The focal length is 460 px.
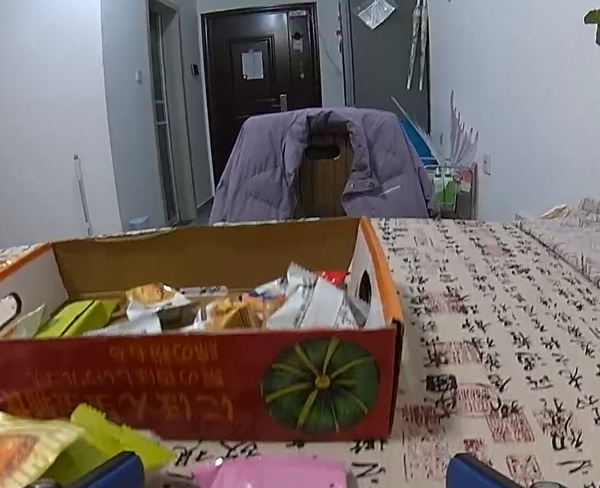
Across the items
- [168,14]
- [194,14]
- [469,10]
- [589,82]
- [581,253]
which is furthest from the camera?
[194,14]

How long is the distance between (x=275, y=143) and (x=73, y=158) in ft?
6.456

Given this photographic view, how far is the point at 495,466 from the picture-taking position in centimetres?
20.0

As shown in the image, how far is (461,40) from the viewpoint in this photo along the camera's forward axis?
2.040m

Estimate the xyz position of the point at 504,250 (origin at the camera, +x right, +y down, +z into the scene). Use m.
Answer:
(0.259, -0.001, 0.554)

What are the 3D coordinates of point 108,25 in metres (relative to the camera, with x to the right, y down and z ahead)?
(-1.165, -1.441, 2.528)

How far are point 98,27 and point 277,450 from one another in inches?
114.38

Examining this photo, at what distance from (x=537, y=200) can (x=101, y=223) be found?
2448 millimetres

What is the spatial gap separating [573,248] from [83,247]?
1.860 feet

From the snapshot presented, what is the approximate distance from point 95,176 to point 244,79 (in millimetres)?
2328

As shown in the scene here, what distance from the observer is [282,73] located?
4506 millimetres

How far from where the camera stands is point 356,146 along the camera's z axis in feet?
3.840

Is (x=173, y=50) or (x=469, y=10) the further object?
(x=173, y=50)

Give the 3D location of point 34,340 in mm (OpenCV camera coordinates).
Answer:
(-142, 45, 216)

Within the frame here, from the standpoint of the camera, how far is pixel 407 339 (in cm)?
33.8

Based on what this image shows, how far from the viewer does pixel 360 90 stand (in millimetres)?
2934

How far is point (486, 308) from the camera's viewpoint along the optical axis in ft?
1.255

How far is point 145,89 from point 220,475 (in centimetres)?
343.7

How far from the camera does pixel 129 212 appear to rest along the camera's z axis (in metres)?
2.903

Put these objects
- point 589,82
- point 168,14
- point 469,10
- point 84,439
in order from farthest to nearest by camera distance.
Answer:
point 168,14 > point 469,10 > point 589,82 > point 84,439

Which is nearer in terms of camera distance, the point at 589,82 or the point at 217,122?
the point at 589,82

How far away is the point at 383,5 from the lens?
273.7cm

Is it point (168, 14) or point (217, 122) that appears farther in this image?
point (217, 122)
